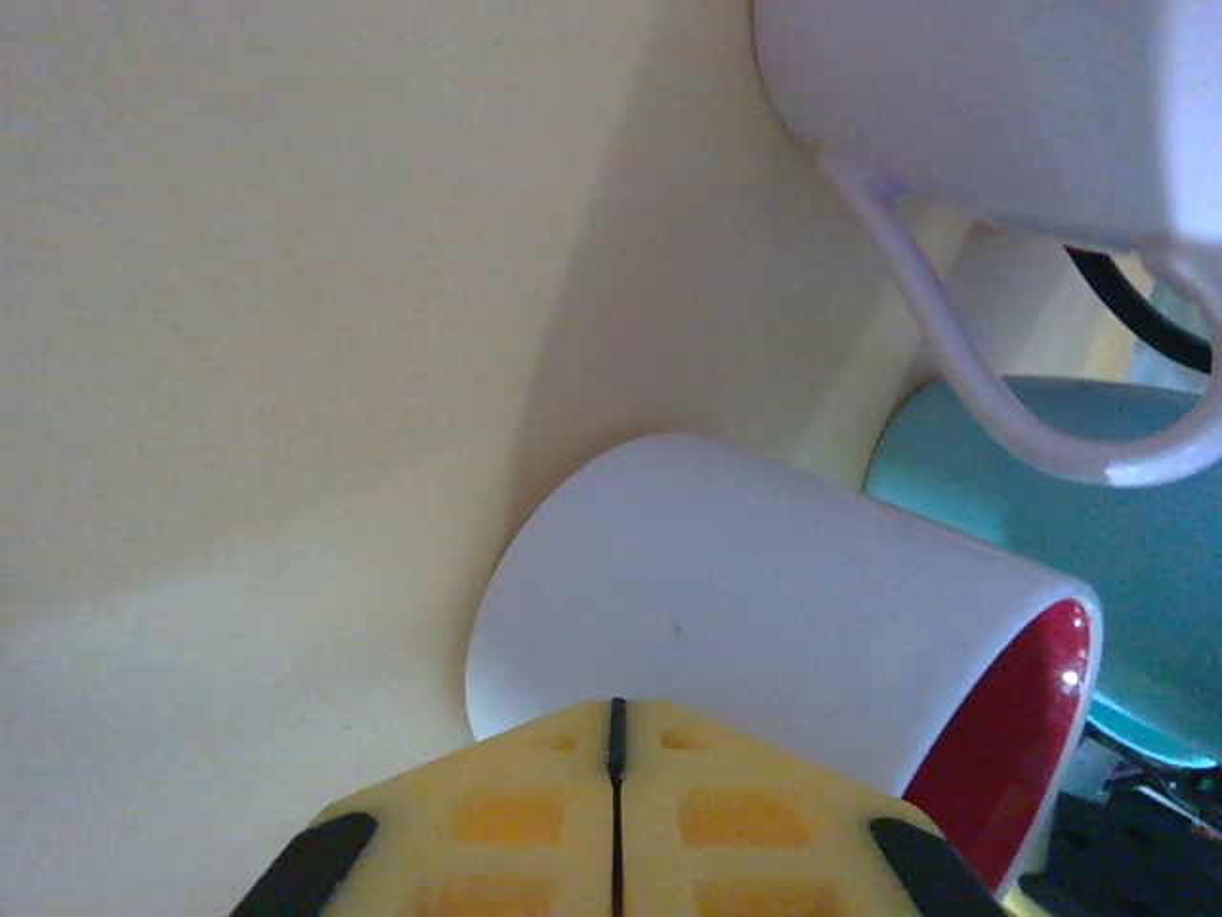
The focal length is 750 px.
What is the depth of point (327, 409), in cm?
10.9
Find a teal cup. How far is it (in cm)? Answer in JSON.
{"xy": [1127, 554], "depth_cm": 16.3}
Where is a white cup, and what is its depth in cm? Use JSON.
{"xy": [764, 619], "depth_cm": 11.2}
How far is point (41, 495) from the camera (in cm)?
8.9
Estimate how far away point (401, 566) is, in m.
0.126
